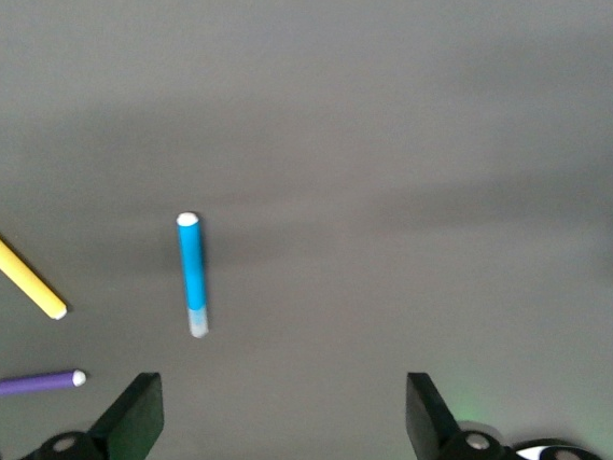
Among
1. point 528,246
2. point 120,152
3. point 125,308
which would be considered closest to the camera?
point 120,152

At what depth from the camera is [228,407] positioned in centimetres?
48.3

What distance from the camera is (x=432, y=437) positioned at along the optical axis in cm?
11.5

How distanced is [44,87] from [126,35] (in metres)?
0.072

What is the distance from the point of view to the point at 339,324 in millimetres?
413

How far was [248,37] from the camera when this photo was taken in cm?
27.2

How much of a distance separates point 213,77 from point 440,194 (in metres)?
0.193

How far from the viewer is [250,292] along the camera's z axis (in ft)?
1.274

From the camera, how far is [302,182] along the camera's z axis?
0.328 m

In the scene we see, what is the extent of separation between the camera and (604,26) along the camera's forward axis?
27.2cm

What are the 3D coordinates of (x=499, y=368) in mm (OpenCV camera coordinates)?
(212, 153, 453)

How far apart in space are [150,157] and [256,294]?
15.5 centimetres

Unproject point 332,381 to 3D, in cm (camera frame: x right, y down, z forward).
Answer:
(2.9, 16.9, 45.9)

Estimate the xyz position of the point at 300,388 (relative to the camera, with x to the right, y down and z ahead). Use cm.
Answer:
(-0.7, 17.9, 46.6)

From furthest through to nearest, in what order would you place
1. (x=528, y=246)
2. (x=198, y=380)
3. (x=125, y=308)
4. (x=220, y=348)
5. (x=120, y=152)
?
(x=198, y=380)
(x=220, y=348)
(x=125, y=308)
(x=528, y=246)
(x=120, y=152)

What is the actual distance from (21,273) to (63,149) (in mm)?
130

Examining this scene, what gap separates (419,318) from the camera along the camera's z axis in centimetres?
40.9

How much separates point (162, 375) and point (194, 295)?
139 mm

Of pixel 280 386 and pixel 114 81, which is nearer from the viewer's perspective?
pixel 114 81

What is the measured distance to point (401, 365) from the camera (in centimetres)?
44.7

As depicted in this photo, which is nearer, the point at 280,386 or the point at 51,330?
the point at 51,330

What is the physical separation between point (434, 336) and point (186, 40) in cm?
34.7

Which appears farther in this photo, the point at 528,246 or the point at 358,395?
the point at 358,395
